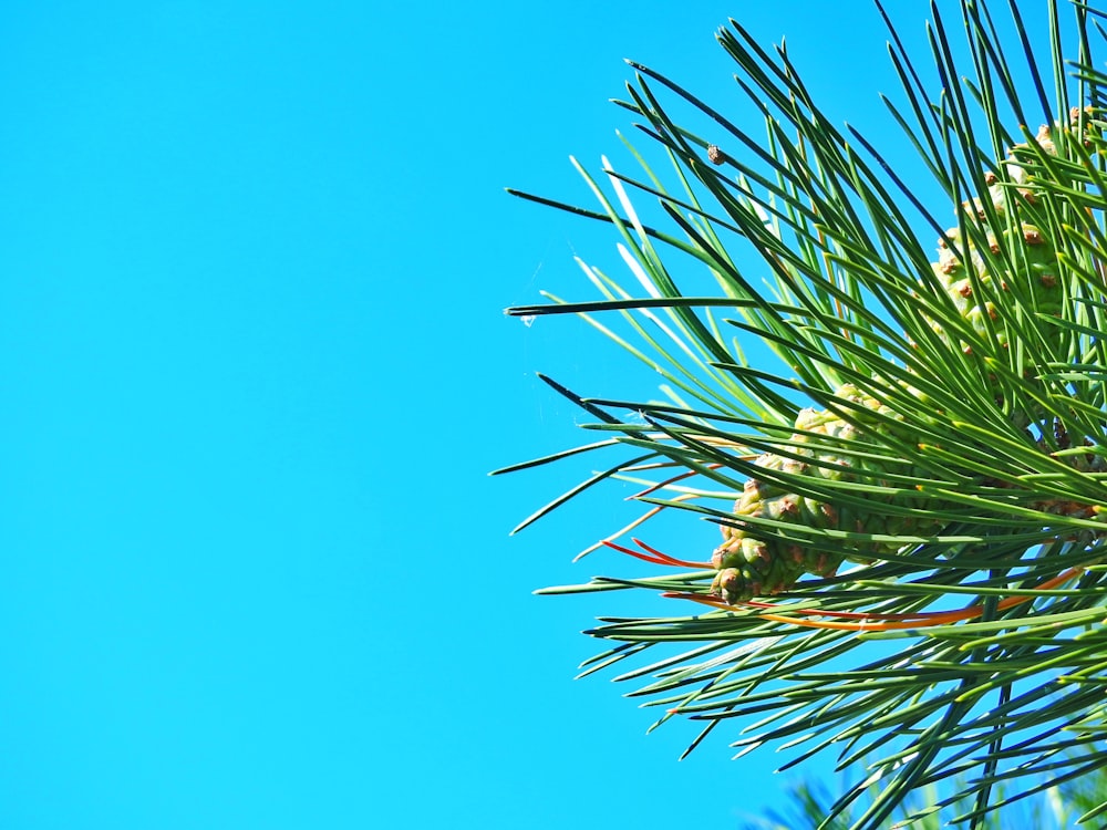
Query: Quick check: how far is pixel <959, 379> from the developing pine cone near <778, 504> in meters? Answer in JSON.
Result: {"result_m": 0.049}
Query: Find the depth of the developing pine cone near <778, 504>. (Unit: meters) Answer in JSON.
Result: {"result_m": 0.385}
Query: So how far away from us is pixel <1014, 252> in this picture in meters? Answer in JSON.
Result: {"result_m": 0.375}
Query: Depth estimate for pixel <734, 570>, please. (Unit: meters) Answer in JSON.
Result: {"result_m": 0.384}
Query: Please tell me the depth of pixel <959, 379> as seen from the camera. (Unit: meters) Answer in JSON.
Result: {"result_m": 0.367}
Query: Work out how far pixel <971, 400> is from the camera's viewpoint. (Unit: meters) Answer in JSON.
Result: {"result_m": 0.368}
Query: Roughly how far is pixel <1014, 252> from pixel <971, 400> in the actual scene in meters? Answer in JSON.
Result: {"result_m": 0.034}
